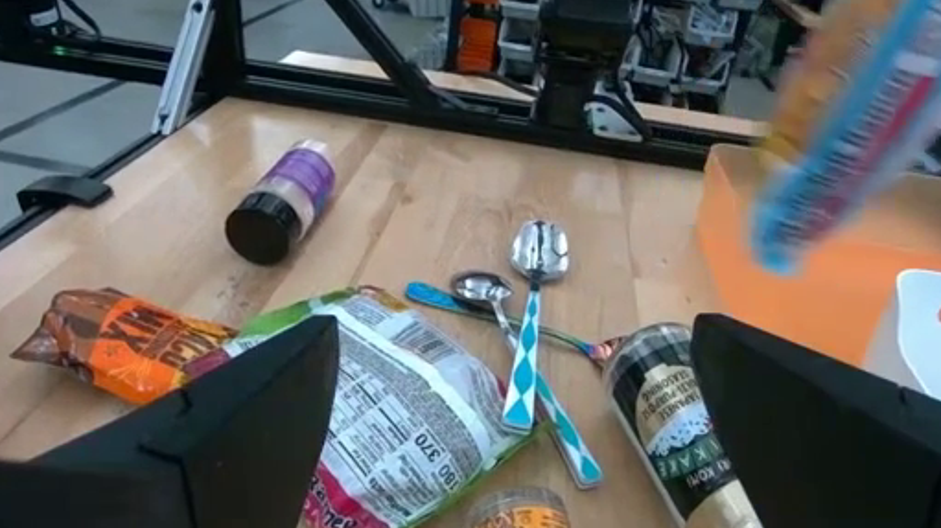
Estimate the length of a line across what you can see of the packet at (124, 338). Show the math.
True span: about 5.1 cm
Endpoints: (107, 390), (138, 299)
Apparent span = sqrt((138 - 107)^2 + (390 - 299)^2) = 96 px
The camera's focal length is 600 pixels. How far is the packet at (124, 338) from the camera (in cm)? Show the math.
Depth = focal length * true span / apparent span = 600 * 5.1 / 96 = 31.9 cm
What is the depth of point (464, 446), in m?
0.257
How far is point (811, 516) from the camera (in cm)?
7.6
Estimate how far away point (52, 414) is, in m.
0.285
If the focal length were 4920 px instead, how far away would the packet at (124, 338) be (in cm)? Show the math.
Depth = focal length * true span / apparent span = 4920 * 5.1 / 96 = 261.4 cm
